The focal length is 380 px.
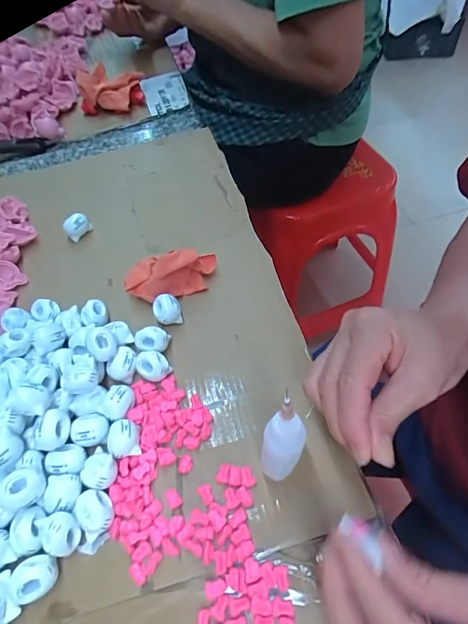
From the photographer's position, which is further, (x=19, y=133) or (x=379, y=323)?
(x=19, y=133)

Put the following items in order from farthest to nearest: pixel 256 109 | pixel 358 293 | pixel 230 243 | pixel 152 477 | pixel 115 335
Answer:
1. pixel 358 293
2. pixel 256 109
3. pixel 230 243
4. pixel 115 335
5. pixel 152 477

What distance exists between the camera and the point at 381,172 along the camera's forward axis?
764mm

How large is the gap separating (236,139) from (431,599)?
0.60 metres

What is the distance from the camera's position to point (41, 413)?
252 mm

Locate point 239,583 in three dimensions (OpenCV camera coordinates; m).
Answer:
(0.003, 0.152, 0.216)

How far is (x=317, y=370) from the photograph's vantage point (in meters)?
0.24

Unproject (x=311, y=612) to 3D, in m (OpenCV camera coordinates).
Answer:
(0.043, 0.165, 0.212)

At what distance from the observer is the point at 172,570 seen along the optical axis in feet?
0.74

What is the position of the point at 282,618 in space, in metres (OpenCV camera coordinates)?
(0.026, 0.167, 0.209)

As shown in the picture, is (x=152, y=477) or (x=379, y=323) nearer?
(x=379, y=323)

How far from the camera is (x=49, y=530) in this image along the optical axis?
219 millimetres

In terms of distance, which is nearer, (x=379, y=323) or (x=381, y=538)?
(x=381, y=538)

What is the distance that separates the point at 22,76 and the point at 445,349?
0.59m

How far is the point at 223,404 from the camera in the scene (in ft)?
0.93

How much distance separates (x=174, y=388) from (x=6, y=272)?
201mm

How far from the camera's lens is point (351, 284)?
1.51 m

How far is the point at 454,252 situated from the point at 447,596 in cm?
27.0

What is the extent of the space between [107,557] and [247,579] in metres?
0.09

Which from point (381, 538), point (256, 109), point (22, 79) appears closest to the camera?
point (381, 538)

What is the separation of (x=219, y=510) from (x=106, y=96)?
50.6 cm

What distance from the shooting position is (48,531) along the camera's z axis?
0.22 m

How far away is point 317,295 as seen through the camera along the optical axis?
1.48 metres
